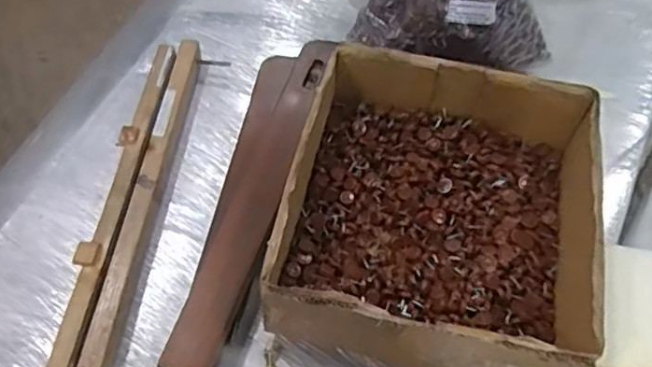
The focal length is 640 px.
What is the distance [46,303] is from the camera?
2.183 feet

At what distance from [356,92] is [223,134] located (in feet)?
0.596

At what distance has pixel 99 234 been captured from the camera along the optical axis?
0.667 m

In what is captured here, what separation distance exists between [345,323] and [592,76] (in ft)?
1.614

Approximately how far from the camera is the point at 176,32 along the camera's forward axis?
2.874 feet

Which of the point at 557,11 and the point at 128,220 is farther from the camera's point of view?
the point at 557,11

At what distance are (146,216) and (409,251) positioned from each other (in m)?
0.293

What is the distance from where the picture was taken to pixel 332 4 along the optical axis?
94.6 cm

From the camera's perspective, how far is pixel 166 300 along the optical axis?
0.681 m

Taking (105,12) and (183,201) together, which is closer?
(183,201)

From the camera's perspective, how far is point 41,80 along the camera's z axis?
1.666m

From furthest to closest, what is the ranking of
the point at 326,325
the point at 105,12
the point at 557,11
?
the point at 105,12, the point at 557,11, the point at 326,325

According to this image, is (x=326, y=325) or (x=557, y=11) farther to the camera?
(x=557, y=11)

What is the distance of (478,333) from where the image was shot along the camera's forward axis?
0.542 metres

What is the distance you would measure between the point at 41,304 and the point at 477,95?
21.05 inches

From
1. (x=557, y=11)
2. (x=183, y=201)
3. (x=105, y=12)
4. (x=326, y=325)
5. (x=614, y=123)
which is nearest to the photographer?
(x=326, y=325)

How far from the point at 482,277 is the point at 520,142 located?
0.585 feet

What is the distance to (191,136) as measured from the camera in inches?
31.05

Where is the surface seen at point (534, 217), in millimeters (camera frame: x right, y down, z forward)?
(223, 36, 709)

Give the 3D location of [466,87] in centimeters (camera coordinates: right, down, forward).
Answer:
(15.6, -10.8, 73.4)

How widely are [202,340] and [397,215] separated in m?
0.253

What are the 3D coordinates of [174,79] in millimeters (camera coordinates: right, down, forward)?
(-192, -131, 792)

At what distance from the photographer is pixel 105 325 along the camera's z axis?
2.035ft
